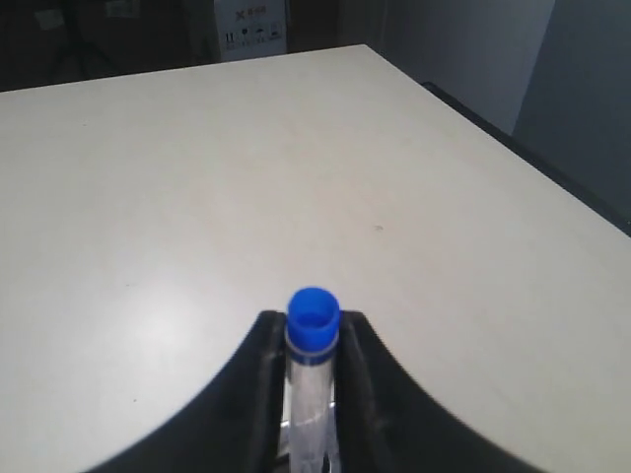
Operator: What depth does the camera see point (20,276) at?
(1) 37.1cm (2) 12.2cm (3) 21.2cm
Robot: 1
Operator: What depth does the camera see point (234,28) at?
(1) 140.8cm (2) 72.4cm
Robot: 1
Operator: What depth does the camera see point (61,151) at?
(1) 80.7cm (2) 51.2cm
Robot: 2
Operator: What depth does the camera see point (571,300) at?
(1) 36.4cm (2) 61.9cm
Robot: 1
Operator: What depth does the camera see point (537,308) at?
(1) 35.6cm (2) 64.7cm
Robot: 1
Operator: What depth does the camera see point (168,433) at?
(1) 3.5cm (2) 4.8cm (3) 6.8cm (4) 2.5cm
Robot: 3
